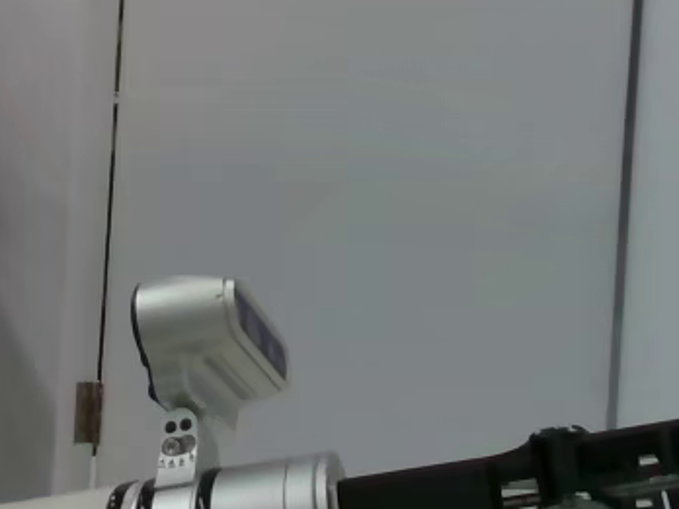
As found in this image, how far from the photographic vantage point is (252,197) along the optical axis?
0.843 m

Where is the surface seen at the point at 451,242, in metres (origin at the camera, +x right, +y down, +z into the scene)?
(0.083, -0.009, 0.867)

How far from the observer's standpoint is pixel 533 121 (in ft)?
2.877

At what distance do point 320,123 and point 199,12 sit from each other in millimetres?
115

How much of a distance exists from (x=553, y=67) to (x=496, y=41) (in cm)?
4.7

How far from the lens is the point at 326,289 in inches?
33.50

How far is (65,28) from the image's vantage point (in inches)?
32.81

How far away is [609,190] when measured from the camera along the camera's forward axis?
88.6 centimetres

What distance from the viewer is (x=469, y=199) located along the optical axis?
2.851ft

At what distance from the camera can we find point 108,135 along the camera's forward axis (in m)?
0.830

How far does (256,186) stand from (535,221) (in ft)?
0.687

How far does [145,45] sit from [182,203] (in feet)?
0.370

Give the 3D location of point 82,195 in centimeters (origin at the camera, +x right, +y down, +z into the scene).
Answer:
(-17.8, -4.1, 82.6)

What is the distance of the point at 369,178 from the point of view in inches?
33.73

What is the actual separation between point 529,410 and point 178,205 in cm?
29.9

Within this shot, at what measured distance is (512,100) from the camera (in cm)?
87.5

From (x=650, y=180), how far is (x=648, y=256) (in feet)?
0.182

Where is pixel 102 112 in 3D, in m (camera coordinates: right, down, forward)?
(-0.165, -0.099, 0.828)
